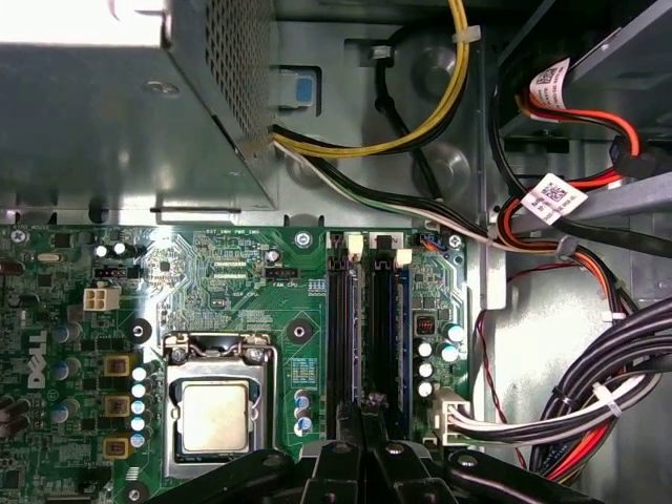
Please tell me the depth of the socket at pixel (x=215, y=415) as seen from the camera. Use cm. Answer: Around 18.8 cm.
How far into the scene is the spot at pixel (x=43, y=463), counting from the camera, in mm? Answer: Around 189 mm.
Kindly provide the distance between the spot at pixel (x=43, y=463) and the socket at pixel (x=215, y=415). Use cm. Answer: Around 8.3 cm.
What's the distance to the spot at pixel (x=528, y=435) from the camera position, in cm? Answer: Around 15.1 cm.
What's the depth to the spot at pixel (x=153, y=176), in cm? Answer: Around 13.8 cm.
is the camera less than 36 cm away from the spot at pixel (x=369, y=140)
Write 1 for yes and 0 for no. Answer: 1
